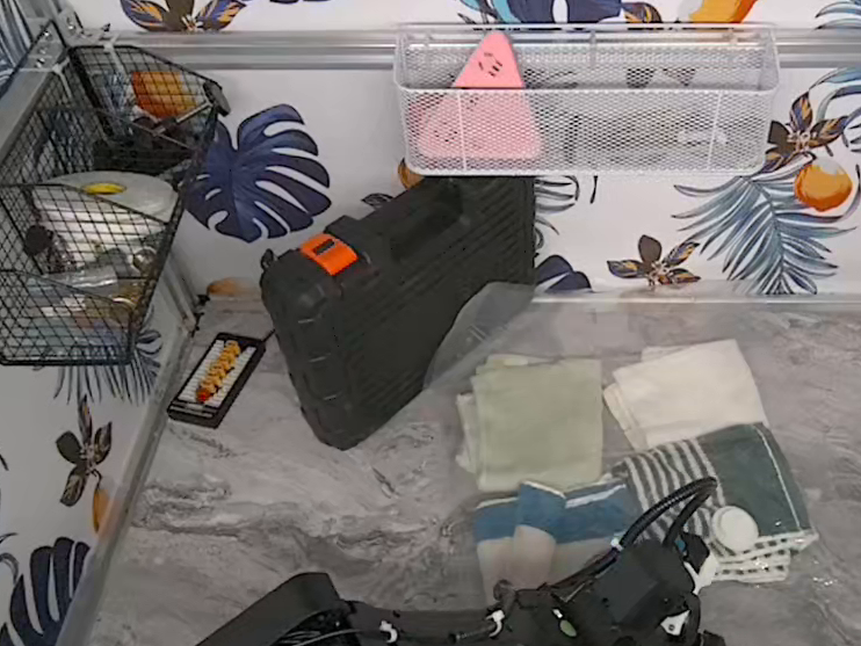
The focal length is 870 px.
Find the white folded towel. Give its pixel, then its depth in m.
(675, 392), 1.119 m
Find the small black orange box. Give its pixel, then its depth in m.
(208, 393), 1.112 m
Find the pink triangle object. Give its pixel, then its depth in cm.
(487, 114), 90.6 cm
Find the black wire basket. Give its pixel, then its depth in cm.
(49, 240), 85.7 cm
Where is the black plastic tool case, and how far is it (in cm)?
(364, 310), 92.3 cm
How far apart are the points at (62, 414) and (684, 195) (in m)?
0.801
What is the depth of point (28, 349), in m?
0.807
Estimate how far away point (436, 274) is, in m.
0.991
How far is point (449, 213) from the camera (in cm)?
98.7
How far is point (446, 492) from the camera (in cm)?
103.9
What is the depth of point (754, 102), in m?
0.982
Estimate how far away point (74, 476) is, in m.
1.000
